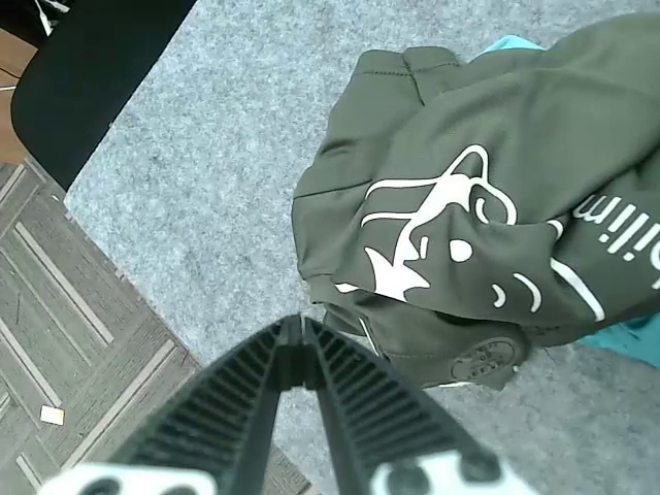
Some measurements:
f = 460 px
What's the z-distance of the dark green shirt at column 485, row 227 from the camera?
18.8 centimeters.
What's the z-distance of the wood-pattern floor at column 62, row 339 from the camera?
123.1 centimeters.
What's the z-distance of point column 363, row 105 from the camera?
28.7 centimeters.
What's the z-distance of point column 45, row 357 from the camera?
124.2 centimeters.
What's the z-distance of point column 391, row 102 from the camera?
28.4 centimeters.
